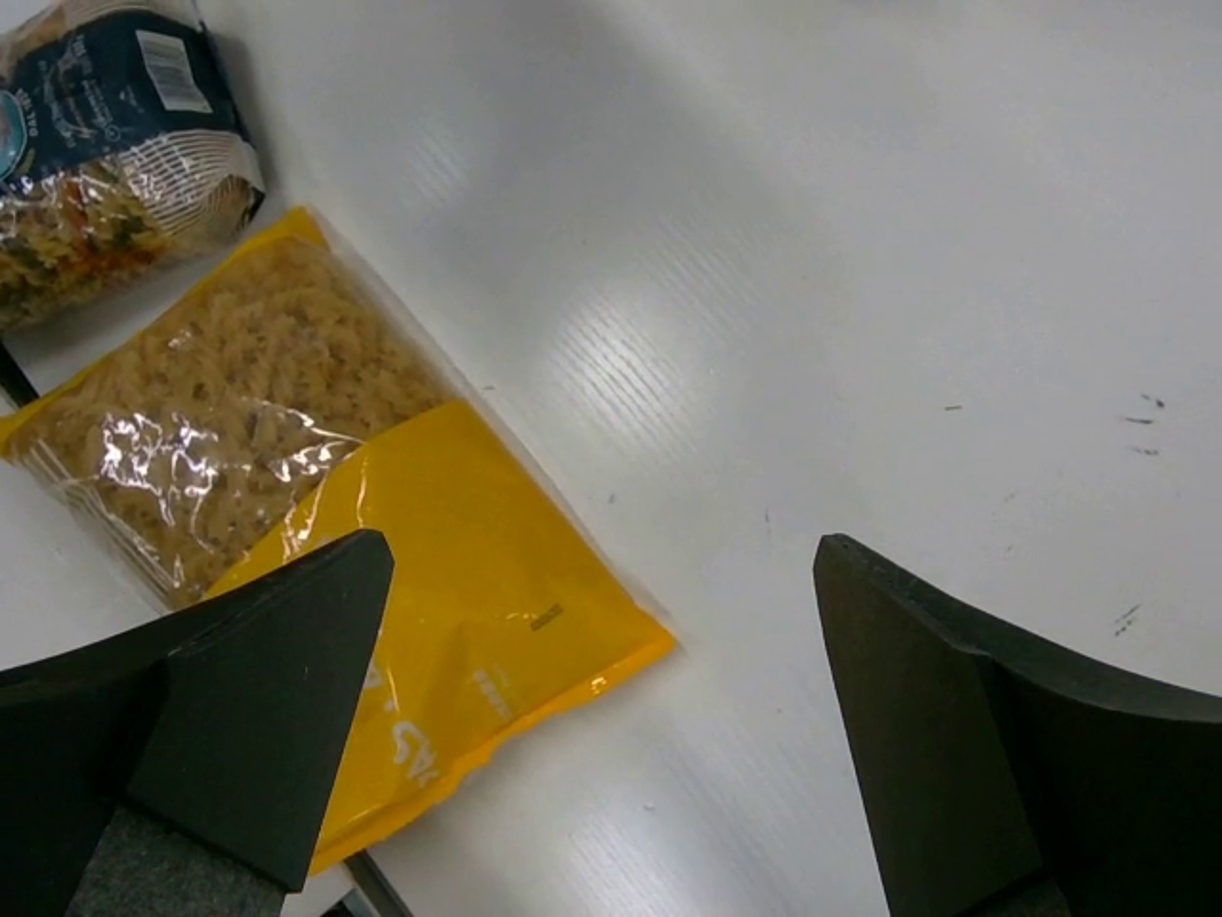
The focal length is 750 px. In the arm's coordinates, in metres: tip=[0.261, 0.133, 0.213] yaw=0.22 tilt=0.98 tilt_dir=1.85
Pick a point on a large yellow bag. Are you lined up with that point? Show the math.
Large yellow bag: pixel (510, 625)
Spot straight below the gripper: (656, 539)
Offset right in the image ≈ -0.056 m
Offset up in the image ≈ -0.034 m
Image right, in the arm's axes = (cos(yaw), sin(yaw)) = (cos(0.22), sin(0.22)) = (0.976, 0.218)
Image up, in the arm's axes = (-sin(yaw), cos(yaw)) = (-0.218, 0.976)
Move = offset right * image right + offset up * image up = -0.056 * (0.976, 0.218) + (-0.034) * (-0.218, 0.976) = (-0.047, -0.045) m
New position = tip + move = (0.261, 0.133) + (-0.047, -0.045) = (0.214, 0.088) m
Length of the move = sqrt((-0.047)^2 + (-0.045)^2) = 0.065 m
Lined up (within 0.02 m)? 0.065 >= 0.02, so no
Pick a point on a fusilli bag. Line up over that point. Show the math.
Fusilli bag: pixel (128, 167)
Spot straight below the gripper: (656, 539)
Offset right in the image ≈ -0.231 m
Offset up in the image ≈ 0.166 m
Image right, in the arm's axes = (cos(yaw), sin(yaw)) = (cos(0.22), sin(0.22)) = (0.976, 0.218)
Image up, in the arm's axes = (-sin(yaw), cos(yaw)) = (-0.218, 0.976)
Move = offset right * image right + offset up * image up = -0.231 * (0.976, 0.218) + 0.166 * (-0.218, 0.976) = (-0.262, 0.112) m
New position = tip + move = (0.261, 0.133) + (-0.262, 0.112) = (-0.001, 0.245) m
Length of the move = sqrt((-0.262)^2 + 0.112^2) = 0.285 m
Lined up before moving (within 0.02 m)? 0.285 >= 0.02, so no
